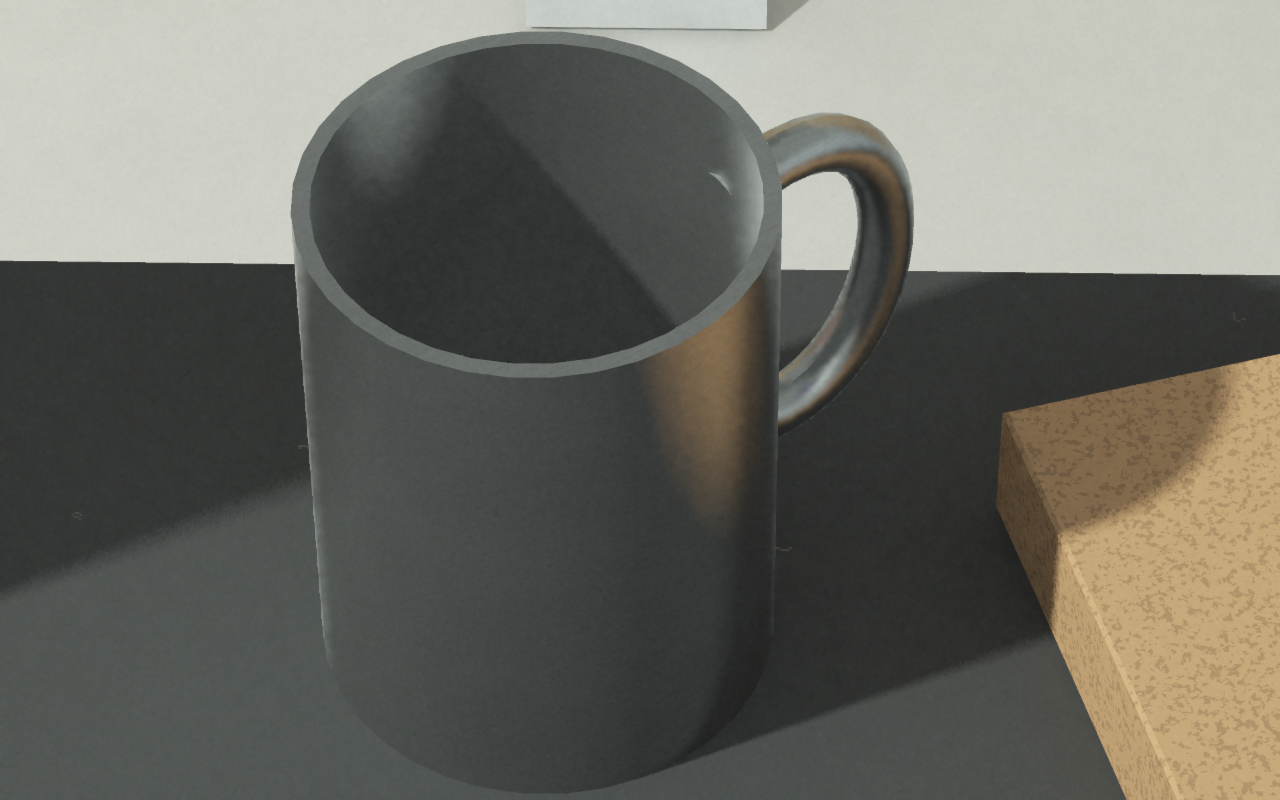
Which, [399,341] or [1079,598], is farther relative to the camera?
[1079,598]

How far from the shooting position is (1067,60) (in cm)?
231.4

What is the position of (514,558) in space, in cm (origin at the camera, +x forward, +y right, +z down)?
(83.7, -2.0, 2.6)

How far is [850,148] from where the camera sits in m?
0.87

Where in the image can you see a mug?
(577,490)

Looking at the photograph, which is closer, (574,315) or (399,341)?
(399,341)

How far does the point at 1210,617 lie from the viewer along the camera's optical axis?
87.3 cm

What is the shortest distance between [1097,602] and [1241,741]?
3.7 cm

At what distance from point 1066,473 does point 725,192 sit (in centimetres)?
8.4

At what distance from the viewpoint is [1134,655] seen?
0.87 m

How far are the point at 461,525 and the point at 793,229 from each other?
1415 mm

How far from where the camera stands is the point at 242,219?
224.9 cm

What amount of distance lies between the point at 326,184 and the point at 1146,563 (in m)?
0.15

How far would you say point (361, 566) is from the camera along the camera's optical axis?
859mm

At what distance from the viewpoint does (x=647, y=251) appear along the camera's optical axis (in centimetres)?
88.6

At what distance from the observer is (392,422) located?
0.82m

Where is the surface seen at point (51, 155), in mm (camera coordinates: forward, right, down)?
(2276, -258, -107)
